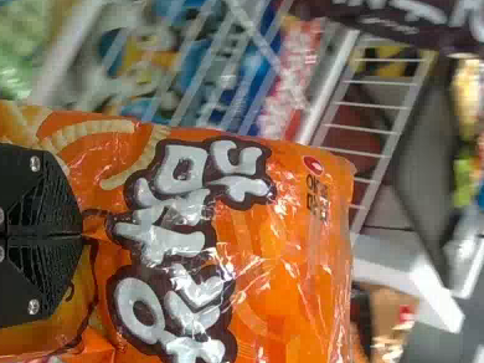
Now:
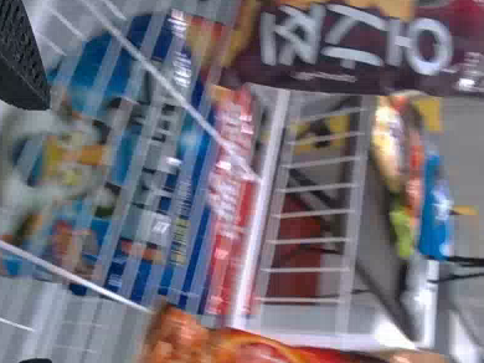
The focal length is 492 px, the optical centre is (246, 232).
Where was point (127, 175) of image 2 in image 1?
[191, 83]
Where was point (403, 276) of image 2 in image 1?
[453, 226]
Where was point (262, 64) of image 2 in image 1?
[332, 2]
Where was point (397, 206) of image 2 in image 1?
[465, 155]
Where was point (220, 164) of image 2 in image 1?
[274, 91]
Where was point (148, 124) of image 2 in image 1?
[217, 40]
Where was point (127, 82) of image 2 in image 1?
out of view
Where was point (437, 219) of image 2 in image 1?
out of view
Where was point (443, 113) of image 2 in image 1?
out of view
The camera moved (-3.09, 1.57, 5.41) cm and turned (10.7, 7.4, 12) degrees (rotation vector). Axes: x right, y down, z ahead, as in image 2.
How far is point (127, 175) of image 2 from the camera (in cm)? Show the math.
Same point in image 1: (191, 83)
Lens distortion: small
Corrected for the turn = (191, 83) rotated by (-10.7, -7.4, -12) degrees = (108, 197)
Disparity in y = 197 - 175 = 22 px
Pixels from centre = 197 - 232 = -35 px
Depth = (focal length * move down - pixels from centre * move ahead) / disparity = (492 * 1.57 - (-35) * 5.41) / 22 = (772.44 - (-189.35)) / 22 = 961.79 / 22 = 43.7 cm
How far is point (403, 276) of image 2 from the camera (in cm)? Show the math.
Same point in image 1: (453, 226)
Lens distortion: small
Corrected for the turn = (453, 226) rotated by (-10.7, -7.4, -12) degrees = (387, 281)
Disparity in x = 387 - 403 = -16 px
Pixels from centre = 387 - 246 = 141 px
Depth = (focal length * move right - pixels from centre * move ahead) / disparity = (492 * (-3.09) - 141 * 5.41) / (-16) = (-1520.28 - 762.81) / (-16) = -2283.09 / (-16) = 142.7 cm
